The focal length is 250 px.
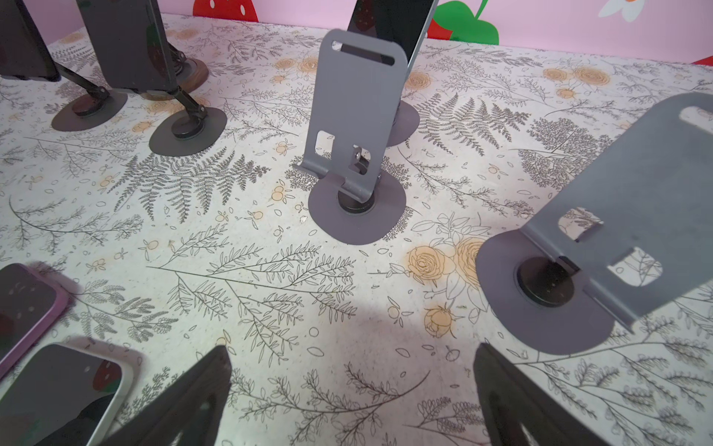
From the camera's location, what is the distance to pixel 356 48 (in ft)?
0.497

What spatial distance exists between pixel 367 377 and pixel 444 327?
0.058 meters

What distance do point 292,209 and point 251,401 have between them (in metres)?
0.132

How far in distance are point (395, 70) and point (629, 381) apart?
8.41 inches

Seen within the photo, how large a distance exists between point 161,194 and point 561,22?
1.804ft

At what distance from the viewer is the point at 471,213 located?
0.697 ft

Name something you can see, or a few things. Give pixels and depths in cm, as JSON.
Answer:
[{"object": "bare gray stand", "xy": [357, 115], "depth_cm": 15.3}]

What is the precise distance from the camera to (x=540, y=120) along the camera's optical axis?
0.271 metres

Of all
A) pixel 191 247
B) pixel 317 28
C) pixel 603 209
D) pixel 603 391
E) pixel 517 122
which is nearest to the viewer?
pixel 603 209

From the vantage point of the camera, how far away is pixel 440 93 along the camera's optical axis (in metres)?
0.306

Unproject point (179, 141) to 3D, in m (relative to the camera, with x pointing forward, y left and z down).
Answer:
(0.280, 0.192, -0.078)

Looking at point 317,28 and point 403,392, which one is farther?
point 317,28

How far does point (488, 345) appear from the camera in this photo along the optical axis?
0.088 meters

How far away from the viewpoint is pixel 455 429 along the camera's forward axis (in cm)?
13.8

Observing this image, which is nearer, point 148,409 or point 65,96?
point 148,409

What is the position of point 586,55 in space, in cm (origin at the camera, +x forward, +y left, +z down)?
(33.7, -31.6, -20.2)

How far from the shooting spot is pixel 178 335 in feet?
0.561

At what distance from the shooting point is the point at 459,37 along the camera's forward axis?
15.93 inches
